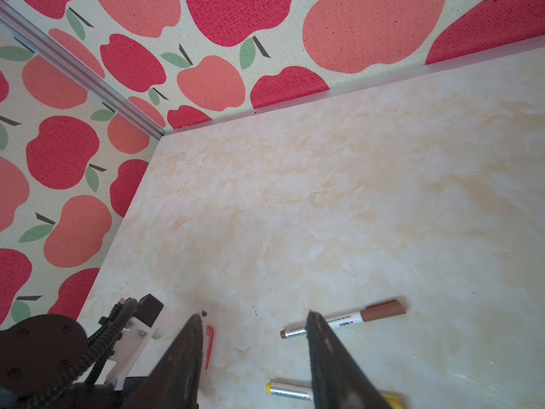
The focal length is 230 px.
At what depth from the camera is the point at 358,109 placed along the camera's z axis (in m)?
0.376

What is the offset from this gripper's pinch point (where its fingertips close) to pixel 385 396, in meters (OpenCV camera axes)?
(0.115, 0.123, 0.138)

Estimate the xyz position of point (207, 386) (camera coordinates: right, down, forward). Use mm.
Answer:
(-92, 238, 325)

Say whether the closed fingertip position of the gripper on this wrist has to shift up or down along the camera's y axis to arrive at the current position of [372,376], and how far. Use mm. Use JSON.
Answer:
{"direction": "down", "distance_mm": 115}

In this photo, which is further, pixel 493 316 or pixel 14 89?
pixel 14 89

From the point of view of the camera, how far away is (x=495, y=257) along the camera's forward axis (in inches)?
9.33

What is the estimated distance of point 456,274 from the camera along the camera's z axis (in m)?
0.246

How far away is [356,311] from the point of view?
0.275 meters

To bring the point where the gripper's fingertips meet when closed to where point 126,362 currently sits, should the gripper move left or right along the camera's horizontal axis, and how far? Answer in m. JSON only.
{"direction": "left", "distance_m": 0.151}

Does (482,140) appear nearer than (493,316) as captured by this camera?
No

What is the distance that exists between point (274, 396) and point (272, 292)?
10.9 centimetres

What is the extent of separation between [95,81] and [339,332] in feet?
2.614

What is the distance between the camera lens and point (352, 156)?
1.152 feet

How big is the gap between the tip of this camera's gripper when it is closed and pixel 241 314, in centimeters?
26.9

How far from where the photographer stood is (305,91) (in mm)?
474

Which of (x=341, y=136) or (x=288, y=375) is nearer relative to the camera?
(x=288, y=375)

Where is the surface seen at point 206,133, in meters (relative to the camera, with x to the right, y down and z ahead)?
(-0.175, -0.176, 0.582)

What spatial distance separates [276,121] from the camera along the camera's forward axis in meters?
0.464

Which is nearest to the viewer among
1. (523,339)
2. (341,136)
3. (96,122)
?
(523,339)

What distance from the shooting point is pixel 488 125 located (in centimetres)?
28.1

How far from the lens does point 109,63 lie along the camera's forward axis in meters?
0.536

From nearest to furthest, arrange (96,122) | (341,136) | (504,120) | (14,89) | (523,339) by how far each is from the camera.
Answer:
(523,339) < (504,120) < (341,136) < (14,89) < (96,122)

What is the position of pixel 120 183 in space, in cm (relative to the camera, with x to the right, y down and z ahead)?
(-48.1, -6.2, 68.1)

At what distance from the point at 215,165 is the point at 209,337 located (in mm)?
319

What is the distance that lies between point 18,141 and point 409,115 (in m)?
0.805

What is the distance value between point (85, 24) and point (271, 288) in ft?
2.090

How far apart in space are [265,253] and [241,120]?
1.017 ft
